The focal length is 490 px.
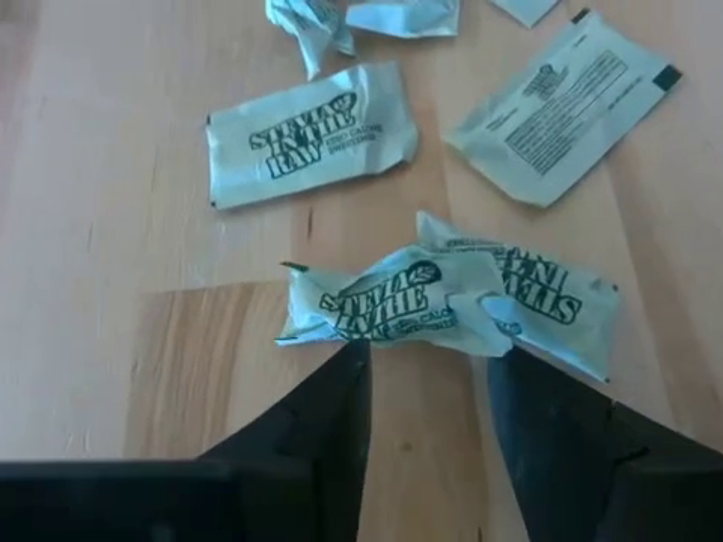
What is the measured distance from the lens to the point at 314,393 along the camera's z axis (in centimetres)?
7.8

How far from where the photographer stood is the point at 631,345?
112 mm

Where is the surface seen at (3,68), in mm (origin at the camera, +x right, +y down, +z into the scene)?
(-119, -68, 169)

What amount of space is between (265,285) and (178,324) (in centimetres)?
2.5

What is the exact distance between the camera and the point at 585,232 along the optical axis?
122mm

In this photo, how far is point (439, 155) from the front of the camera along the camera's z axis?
13.5 centimetres

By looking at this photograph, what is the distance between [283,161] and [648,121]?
10.1 cm

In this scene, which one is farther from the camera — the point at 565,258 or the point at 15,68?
the point at 15,68

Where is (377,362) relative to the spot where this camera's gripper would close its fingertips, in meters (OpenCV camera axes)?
(-0.012, 0.002, 0.010)

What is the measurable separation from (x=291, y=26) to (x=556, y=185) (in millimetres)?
88

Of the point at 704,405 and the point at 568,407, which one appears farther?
the point at 704,405

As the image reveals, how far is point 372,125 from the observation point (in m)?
0.137

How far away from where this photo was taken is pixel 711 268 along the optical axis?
115 millimetres

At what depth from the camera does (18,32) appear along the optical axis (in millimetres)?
173

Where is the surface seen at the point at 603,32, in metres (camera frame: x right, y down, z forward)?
(0.070, -0.069, 0.138)

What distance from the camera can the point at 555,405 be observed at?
0.072m

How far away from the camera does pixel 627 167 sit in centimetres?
12.6

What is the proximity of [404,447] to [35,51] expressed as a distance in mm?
176

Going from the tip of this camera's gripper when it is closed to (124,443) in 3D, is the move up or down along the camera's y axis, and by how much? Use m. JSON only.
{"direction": "down", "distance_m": 0.022}

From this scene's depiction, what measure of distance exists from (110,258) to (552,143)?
126mm

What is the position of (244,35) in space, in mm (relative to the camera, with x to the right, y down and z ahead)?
(-37, -76, 159)

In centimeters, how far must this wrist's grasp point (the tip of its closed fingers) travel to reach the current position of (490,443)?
2.4

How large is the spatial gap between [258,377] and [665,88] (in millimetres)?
135

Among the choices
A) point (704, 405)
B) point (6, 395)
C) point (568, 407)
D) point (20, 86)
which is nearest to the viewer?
point (568, 407)

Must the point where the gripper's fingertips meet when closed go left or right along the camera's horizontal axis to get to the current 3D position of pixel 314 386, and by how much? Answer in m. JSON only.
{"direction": "left", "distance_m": 0.024}

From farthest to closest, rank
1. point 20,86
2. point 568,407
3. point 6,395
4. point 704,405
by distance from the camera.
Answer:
point 20,86, point 6,395, point 704,405, point 568,407
